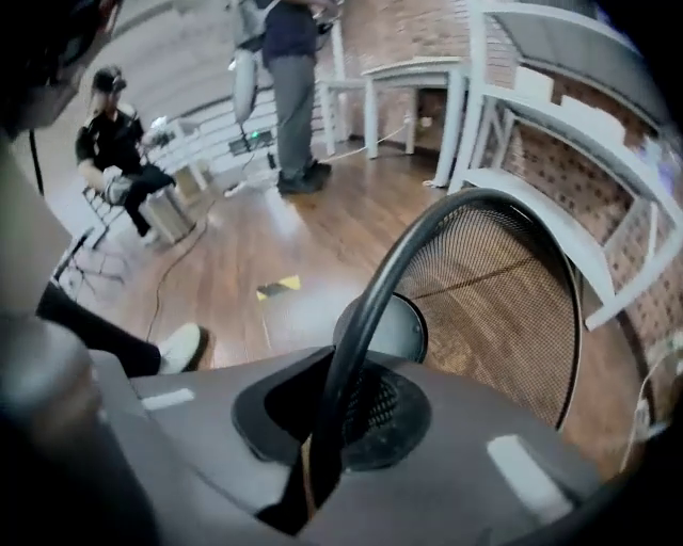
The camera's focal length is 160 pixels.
> Which is nearer to the camera, would you say: pixel (363, 197) or pixel (471, 327)? Reply in plain English.
The closer one is pixel (471, 327).
> Which is at a greater distance from the camera, pixel (398, 231) or pixel (411, 203)? Reply in plain English.
Pixel (411, 203) is deeper.
> Identify whichever of pixel (326, 288) and pixel (448, 354) lies farther from the camera. Reply in plain English.
Pixel (326, 288) sits farther back.
